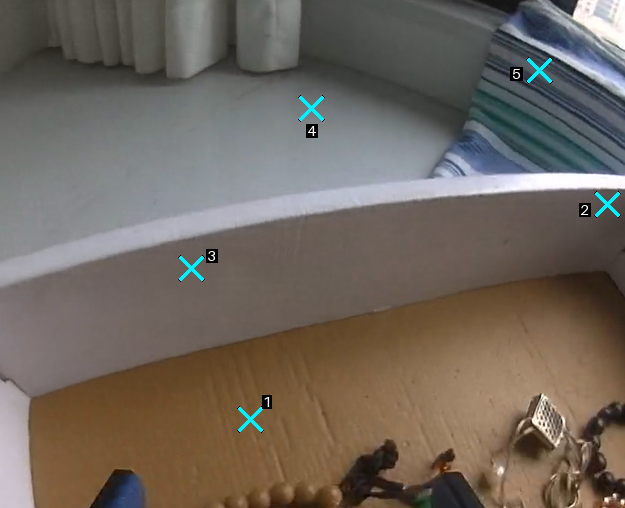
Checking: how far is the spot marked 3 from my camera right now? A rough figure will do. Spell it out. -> Eight inches
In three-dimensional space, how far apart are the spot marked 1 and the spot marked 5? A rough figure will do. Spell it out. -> Sixteen inches
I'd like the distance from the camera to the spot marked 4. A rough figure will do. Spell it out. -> Eighteen inches
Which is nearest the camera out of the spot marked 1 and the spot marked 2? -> The spot marked 1
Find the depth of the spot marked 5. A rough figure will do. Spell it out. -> Sixteen inches
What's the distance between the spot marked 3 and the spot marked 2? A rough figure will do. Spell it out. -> Ten inches
